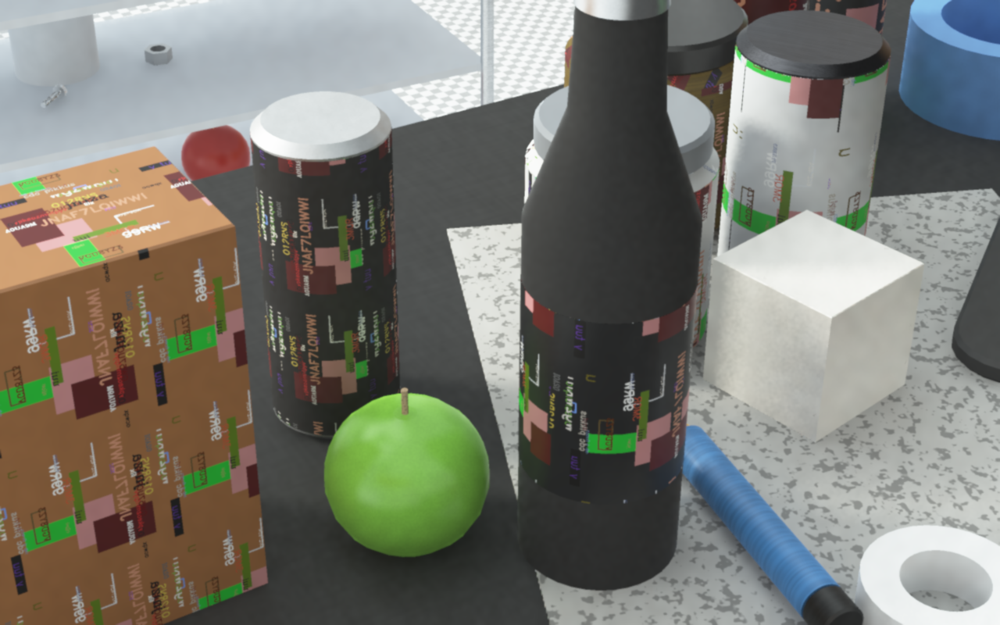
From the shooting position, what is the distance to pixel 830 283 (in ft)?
2.210

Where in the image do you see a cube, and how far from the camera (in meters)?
(811,323), 0.662 meters

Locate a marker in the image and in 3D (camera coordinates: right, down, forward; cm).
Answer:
[766, 535], at (9.6, 8.1, 61.2)

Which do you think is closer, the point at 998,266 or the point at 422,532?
the point at 422,532

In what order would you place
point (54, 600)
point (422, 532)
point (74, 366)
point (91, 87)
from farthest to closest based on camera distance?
point (91, 87), point (422, 532), point (54, 600), point (74, 366)

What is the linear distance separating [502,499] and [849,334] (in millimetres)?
152

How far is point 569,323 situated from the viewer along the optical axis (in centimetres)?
55.2

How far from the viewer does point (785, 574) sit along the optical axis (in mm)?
598

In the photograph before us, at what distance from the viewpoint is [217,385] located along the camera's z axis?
559 millimetres

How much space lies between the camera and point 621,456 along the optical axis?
0.578m

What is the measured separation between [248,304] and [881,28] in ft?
1.239

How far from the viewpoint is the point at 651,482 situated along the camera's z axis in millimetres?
589

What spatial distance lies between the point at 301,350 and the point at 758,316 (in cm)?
18.4

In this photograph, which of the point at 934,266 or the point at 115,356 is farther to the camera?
the point at 934,266

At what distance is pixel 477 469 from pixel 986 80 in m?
0.436

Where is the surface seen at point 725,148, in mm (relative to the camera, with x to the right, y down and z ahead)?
(106, -78, 798)

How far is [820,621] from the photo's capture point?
580 mm

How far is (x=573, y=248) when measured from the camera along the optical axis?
53.8 cm

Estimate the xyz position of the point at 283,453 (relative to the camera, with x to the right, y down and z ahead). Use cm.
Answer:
(-8.7, 5.7, 67.9)
